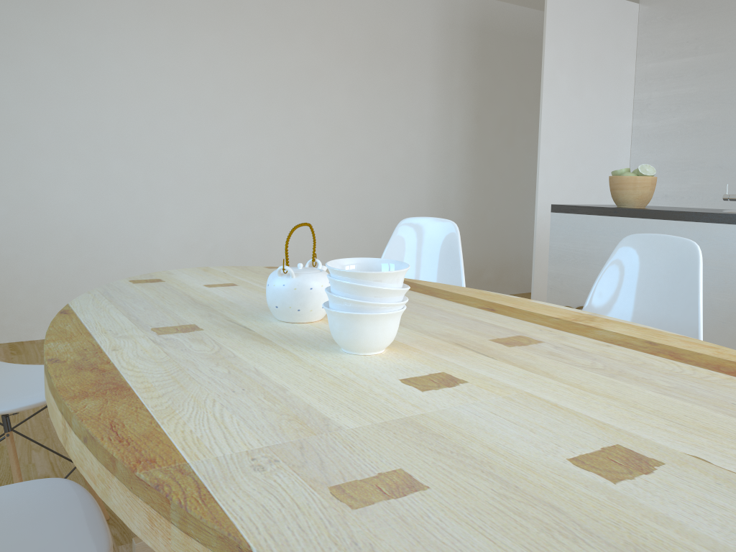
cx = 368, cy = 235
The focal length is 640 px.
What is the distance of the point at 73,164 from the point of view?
401cm

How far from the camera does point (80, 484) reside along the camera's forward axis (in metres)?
2.13

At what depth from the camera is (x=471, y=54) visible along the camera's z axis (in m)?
5.63

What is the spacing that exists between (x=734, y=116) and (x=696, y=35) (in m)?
0.64

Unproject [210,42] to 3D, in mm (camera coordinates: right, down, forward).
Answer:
(-1087, -1342, 4404)

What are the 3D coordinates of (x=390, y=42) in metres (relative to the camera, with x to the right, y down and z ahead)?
(0.18, -1.57, 5.18)

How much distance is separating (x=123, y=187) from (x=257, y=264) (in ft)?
3.57

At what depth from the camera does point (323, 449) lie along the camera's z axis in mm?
719

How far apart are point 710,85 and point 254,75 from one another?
314 cm

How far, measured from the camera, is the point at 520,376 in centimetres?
102

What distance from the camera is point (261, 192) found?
4694 mm

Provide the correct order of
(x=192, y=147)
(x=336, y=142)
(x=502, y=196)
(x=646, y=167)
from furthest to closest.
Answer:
(x=502, y=196), (x=336, y=142), (x=192, y=147), (x=646, y=167)

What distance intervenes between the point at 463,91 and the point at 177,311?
15.1 ft

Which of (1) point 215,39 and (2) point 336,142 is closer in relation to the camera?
(1) point 215,39

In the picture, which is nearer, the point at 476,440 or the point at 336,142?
the point at 476,440

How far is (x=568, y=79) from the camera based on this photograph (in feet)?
14.3

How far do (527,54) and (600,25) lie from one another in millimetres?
1522

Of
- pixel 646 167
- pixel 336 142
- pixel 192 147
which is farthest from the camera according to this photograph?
pixel 336 142

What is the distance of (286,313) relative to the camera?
1.34 meters

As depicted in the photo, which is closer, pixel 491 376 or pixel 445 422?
pixel 445 422

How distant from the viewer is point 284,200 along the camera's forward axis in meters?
4.80

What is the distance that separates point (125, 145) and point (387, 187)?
6.82ft

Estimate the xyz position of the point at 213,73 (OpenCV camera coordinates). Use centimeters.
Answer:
(-108, -113, 443)
